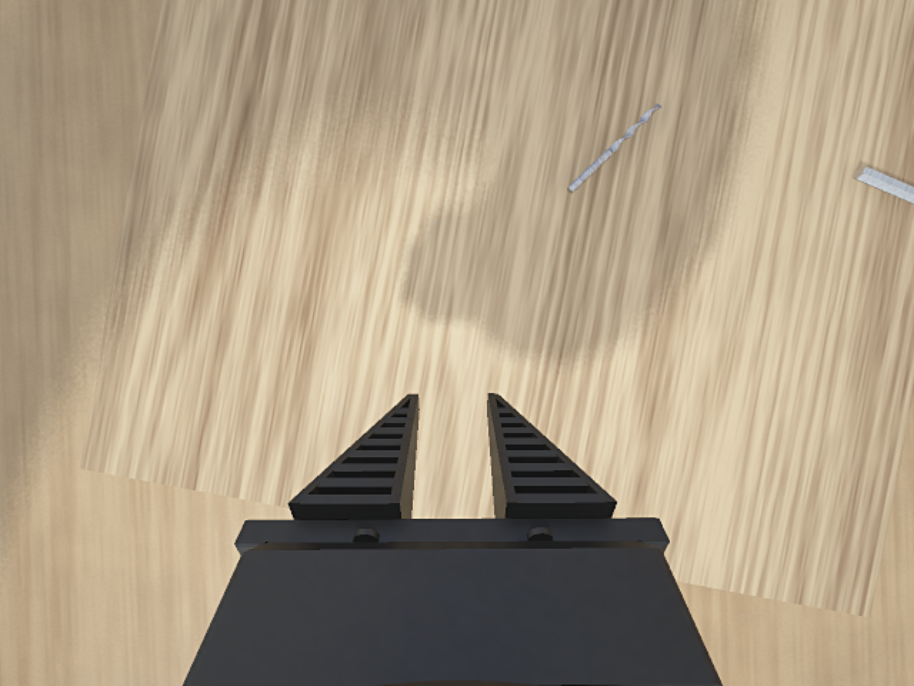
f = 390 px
Ignoring left-right and up-down, how far ahead of the fingers along the approach axis is the drill bit? Report lengths in centimetres.
7.6 cm

lateral delta fingertips to the spot at (x=909, y=273)
Report lengths in centimetres.
right: 18.2 cm

So if I just push forward from here, do I pass within 4.6 cm of the drill bit? (yes/no)
no

Pick whichever of the spot at (x=197, y=486) and the spot at (x=10, y=250) is closer to the fingertips.
the spot at (x=197, y=486)

How far away along the pointing direction is the spot at (x=909, y=273) from the gripper fingertips? Report lengths in centimetres.
5.1 cm

